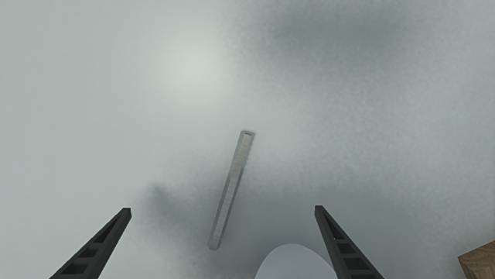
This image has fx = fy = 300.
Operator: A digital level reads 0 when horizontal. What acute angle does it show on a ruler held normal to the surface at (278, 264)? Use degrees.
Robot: 9
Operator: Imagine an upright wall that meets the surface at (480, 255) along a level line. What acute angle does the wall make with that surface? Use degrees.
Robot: 0
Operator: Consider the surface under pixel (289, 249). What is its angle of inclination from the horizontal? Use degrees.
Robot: 70
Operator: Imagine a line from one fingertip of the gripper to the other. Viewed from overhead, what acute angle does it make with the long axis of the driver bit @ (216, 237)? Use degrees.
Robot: 73
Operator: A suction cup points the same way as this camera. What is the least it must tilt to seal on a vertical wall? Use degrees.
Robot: 75
